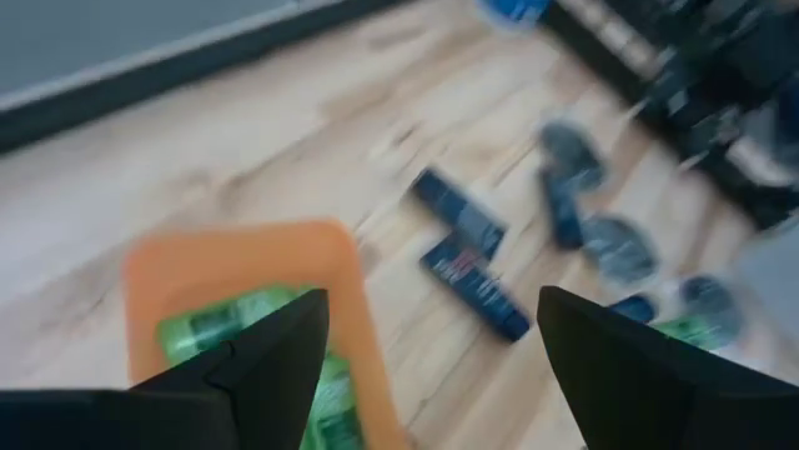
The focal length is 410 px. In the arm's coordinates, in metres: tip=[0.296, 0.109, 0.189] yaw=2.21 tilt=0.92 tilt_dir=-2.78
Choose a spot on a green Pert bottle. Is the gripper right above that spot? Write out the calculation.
Green Pert bottle: at (340, 418)
Going straight down, the gripper lands at: (315, 397)
Offset right in the picture: about 0.012 m
Offset up in the picture: about -0.015 m
Picture right, in the arm's axes = (cos(yaw), sin(yaw)) = (cos(2.21), sin(2.21)) = (-0.597, 0.803)
Picture up, in the arm's axes = (-sin(yaw), cos(yaw)) = (-0.803, -0.597)
Move = offset right * picture right + offset up * picture up = 0.012 * (-0.597, 0.803) + (-0.015) * (-0.803, -0.597) = (0.005, 0.019) m
New position = tip + move = (0.296, 0.109) + (0.005, 0.019) = (0.301, 0.128) m
Distance to move = sqrt(0.005^2 + 0.019^2) = 0.01965 m
Lined up (within 0.02 m)? 0.01965 < 0.02, so yes
